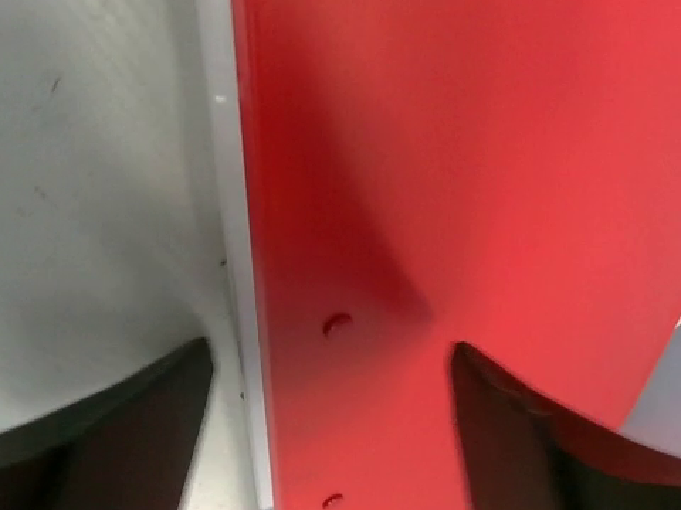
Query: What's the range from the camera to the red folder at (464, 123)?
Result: 12.9 centimeters.
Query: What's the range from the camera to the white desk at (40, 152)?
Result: 10.1 centimeters.
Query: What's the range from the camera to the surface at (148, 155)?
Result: 11.0 centimeters.
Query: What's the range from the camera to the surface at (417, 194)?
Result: 13.4 centimeters.
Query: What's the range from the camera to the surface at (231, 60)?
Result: 10.8 centimeters.
